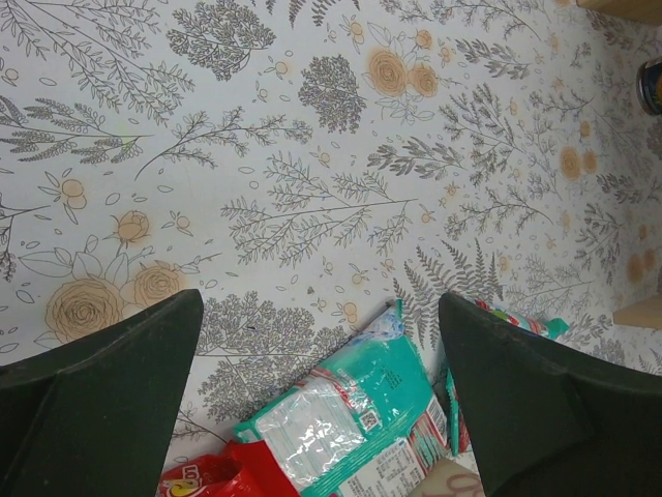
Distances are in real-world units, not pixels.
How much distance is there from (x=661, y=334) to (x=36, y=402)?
703mm

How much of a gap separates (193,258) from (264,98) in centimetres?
12.4

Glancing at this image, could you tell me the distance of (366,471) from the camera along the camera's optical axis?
287mm

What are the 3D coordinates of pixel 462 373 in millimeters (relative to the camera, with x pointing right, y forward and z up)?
(43, 125, -37)

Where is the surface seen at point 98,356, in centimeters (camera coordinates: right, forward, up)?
(-4.8, 8.5, -2.2)

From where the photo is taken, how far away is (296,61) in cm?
30.2

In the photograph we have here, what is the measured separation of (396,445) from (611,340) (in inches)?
14.01

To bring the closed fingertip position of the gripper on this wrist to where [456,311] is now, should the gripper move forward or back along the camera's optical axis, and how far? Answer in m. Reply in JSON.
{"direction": "back", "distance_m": 0.018}

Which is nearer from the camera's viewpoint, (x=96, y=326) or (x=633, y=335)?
(x=96, y=326)

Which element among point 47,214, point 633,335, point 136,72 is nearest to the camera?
point 47,214

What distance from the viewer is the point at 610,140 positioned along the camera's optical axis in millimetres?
502

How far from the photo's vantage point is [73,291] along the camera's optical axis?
0.23 m

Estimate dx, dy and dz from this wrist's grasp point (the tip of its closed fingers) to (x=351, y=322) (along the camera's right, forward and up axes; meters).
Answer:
(0.023, 0.167, -0.037)

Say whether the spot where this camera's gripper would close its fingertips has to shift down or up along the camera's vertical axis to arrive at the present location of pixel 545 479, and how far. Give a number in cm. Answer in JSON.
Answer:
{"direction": "down", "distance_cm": 2.7}

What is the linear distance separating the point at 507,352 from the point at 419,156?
284mm

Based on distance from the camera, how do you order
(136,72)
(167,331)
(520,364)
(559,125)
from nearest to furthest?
(520,364) → (167,331) → (136,72) → (559,125)

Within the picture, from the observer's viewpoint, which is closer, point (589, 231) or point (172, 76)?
point (172, 76)

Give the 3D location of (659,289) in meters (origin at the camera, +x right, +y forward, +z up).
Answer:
(0.459, 0.547, -0.051)

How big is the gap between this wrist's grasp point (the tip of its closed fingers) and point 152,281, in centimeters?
14.5

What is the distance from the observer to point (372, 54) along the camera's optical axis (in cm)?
33.6

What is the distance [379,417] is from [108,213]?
22.4 centimetres

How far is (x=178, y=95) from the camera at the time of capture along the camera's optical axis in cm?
26.2

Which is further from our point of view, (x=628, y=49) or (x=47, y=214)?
(x=628, y=49)

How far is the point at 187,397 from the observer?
0.26 m

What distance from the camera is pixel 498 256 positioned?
397mm

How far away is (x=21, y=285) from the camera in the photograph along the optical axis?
21.9 centimetres

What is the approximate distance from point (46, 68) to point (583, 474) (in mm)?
295
